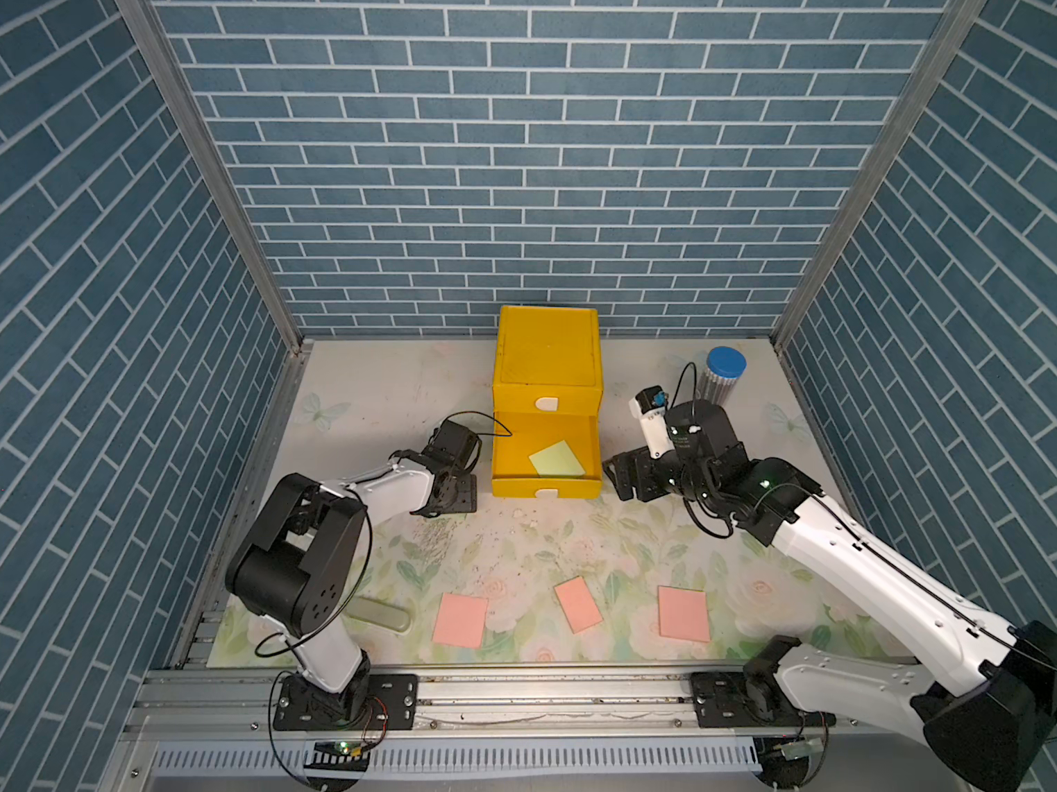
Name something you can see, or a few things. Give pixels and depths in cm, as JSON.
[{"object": "translucent green eraser block", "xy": [396, 618], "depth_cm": 80.0}]
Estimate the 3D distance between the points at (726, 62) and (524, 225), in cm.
43.3
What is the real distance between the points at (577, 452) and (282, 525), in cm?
56.1
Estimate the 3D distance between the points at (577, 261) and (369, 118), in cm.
48.5
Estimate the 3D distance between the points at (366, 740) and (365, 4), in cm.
105.8
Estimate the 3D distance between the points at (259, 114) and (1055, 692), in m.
1.215
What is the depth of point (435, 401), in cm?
112.1
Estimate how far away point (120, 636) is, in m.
0.730
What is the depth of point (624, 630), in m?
0.826
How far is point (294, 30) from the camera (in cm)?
77.5
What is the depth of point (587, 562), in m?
0.894
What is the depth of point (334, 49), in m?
0.797
